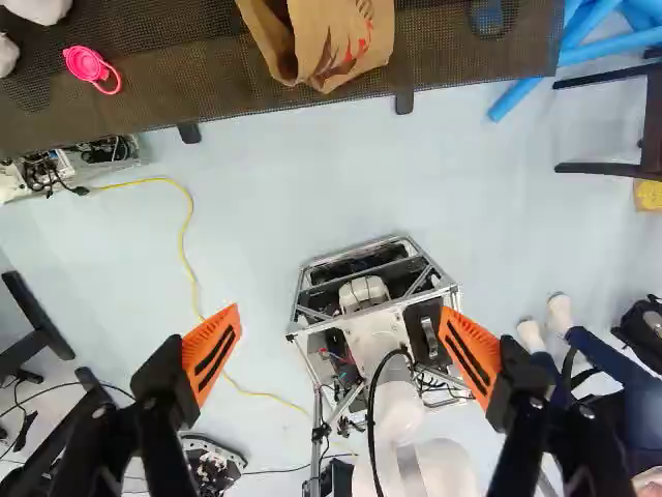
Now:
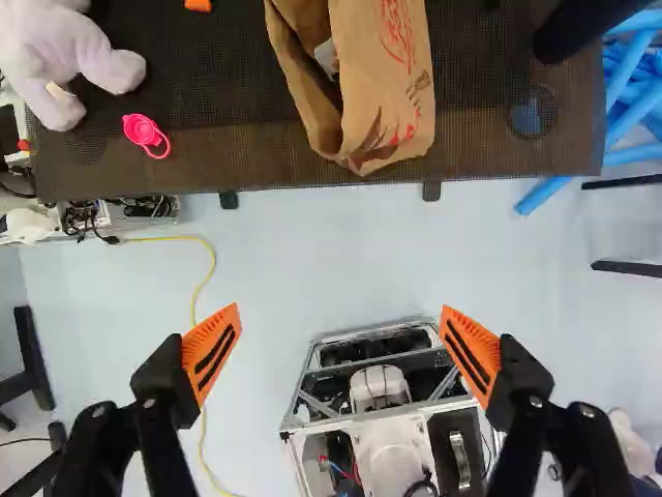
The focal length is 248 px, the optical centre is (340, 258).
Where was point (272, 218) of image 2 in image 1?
[241, 149]
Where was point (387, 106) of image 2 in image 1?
[336, 24]
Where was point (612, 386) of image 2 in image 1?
[562, 275]
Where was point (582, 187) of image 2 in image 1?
[553, 87]
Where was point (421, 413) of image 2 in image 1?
[398, 306]
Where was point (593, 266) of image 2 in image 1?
[556, 169]
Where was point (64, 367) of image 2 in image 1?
[72, 321]
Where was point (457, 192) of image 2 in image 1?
[428, 101]
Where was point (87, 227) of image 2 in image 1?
[52, 180]
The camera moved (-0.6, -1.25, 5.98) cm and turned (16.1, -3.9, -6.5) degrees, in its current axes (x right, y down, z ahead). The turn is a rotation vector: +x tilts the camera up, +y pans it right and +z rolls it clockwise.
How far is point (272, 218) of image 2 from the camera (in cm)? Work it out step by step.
Match in image 1: (241, 149)
Lens distortion: small
With the camera's turn undone = (241, 149) rotated by (-16.1, 3.9, 6.5) degrees = (275, 218)
Disparity in x = 275 - 272 = 3 px, too small to triangulate
Depth by eye ≈ 111.0 cm
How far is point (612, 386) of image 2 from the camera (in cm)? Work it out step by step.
Match in image 1: (562, 275)
Lens distortion: too large to triangulate
Depth by eye ≈ 117.6 cm
